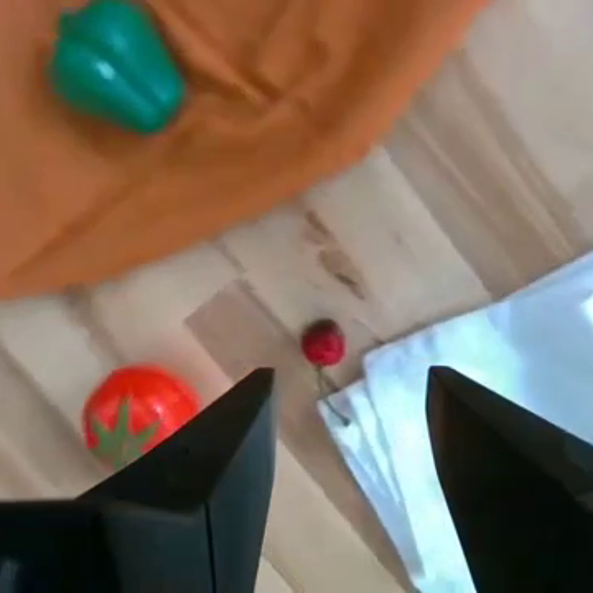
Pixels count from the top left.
<question>I'm about to grab the red berry at column 322, row 338. How wide is it in cm?</question>
<answer>The red berry at column 322, row 338: about 2.1 cm.</answer>
<question>Quick one: depth of the red berry at column 322, row 338 in cm?</question>
<answer>Roughly 26.5 cm.</answer>
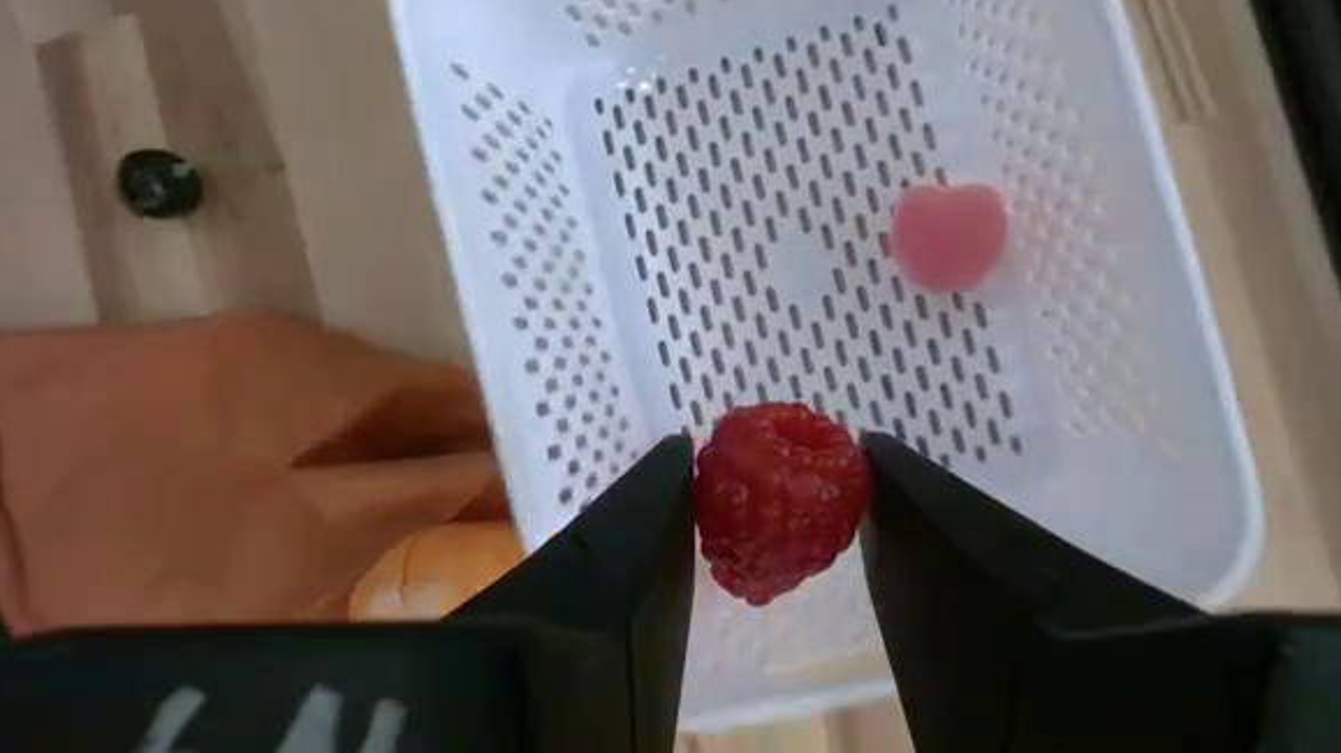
<question>I'm about to grab the raspberry at column 783, row 471. How wide is it in cm?</question>
<answer>The raspberry at column 783, row 471: about 2.1 cm.</answer>
<question>Quick one: depth of the pink fruit in cm?</question>
<answer>Roughly 20.9 cm.</answer>
